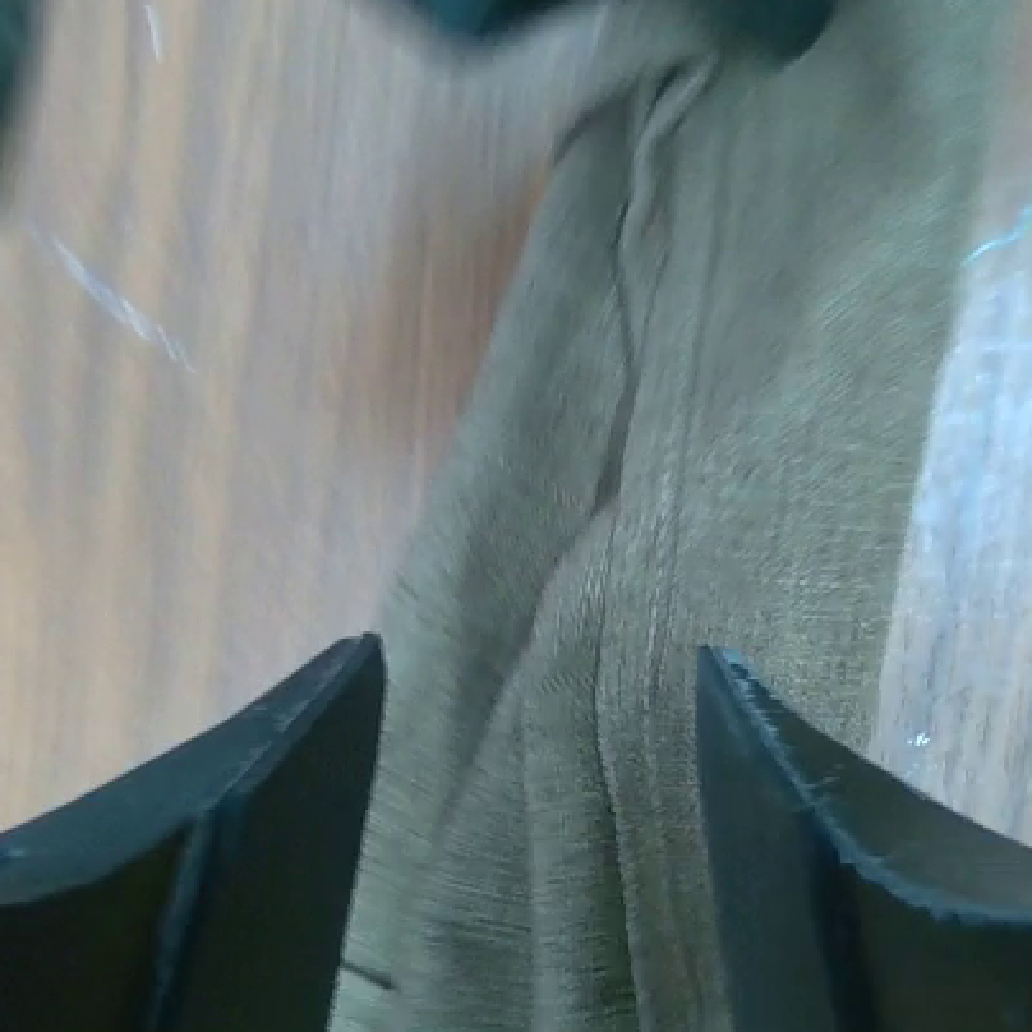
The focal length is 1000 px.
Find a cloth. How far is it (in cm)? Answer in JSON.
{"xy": [685, 463], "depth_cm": 17.7}
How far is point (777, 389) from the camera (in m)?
0.18
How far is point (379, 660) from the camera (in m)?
0.15
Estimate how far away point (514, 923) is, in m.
0.18
